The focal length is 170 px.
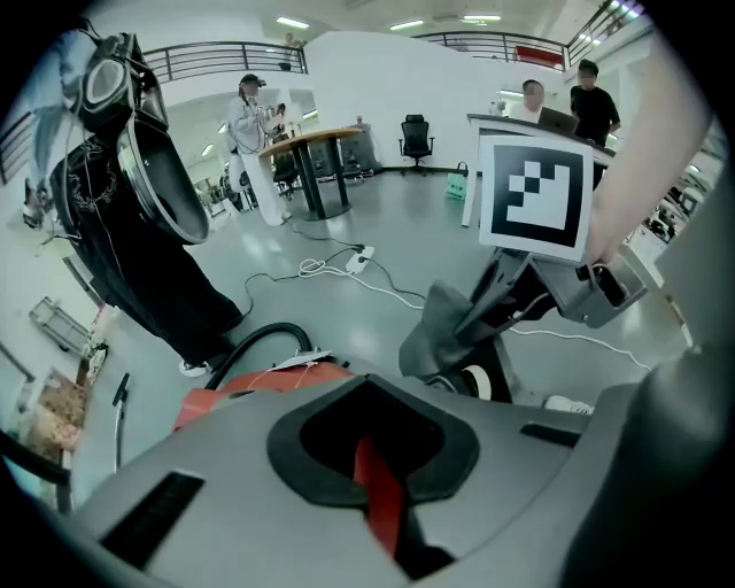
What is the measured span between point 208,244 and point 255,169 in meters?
1.505

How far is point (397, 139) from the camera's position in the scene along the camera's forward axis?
3081mm

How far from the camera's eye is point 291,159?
2698mm

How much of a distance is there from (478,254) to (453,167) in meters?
3.350

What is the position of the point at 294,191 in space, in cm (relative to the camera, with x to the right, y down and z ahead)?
(-154.2, -213.7, 329.8)

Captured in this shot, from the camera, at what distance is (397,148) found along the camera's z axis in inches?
126.09

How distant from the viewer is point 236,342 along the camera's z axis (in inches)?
26.85

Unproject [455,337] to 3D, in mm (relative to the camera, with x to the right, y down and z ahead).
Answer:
(105, 55, 191)

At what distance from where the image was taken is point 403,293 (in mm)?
762

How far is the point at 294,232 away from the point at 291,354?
1258 millimetres

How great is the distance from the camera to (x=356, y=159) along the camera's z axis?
3.184 m

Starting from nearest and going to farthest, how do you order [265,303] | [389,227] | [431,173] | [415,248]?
[265,303]
[415,248]
[389,227]
[431,173]

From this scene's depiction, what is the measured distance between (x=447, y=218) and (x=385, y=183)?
174.4 cm

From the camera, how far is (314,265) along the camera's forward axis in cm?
102.1

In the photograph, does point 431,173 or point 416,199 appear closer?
point 416,199

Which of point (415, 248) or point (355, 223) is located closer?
point (415, 248)

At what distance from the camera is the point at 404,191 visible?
2.062 meters
